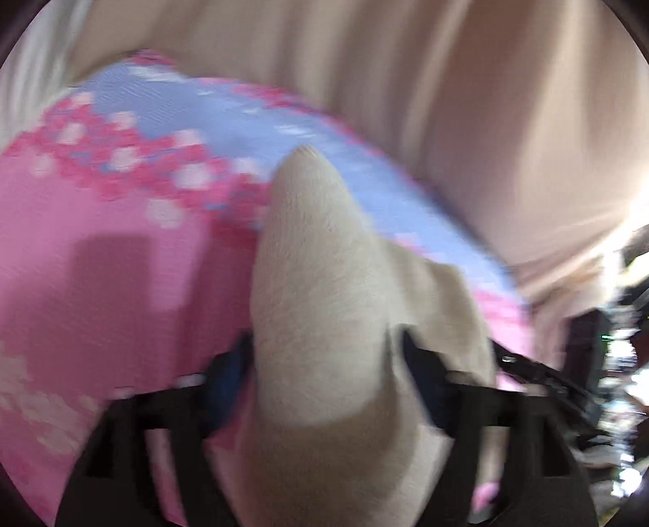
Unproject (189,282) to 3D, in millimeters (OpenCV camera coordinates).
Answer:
(-110, 16, 187)

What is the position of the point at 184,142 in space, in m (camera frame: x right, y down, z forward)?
(-0.158, -0.135, 0.231)

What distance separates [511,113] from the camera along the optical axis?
30.3 centimetres

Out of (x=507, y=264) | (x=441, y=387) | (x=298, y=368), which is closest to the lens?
(x=441, y=387)

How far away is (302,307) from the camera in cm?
11.1

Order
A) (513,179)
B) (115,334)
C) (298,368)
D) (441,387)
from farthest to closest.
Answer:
(513,179), (115,334), (298,368), (441,387)

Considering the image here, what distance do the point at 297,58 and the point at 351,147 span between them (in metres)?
0.211

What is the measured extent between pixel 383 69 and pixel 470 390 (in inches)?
19.29

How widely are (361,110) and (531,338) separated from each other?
105.7 centimetres

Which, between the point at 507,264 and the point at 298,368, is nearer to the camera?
the point at 298,368

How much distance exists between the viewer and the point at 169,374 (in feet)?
0.483

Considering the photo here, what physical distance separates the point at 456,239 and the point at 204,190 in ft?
1.810

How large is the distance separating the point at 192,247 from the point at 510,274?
100.4cm

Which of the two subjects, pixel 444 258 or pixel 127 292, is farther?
pixel 444 258

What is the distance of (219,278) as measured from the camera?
0.674 feet

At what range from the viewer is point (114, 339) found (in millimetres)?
131

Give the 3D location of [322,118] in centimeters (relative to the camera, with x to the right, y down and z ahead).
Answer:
(-0.5, -29.2, 45.6)

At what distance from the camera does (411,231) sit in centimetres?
42.5

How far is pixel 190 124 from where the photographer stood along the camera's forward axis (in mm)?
244

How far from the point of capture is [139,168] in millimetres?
189

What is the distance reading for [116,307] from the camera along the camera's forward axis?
14.1 centimetres

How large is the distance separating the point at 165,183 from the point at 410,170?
530 millimetres

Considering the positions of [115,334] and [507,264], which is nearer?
[115,334]
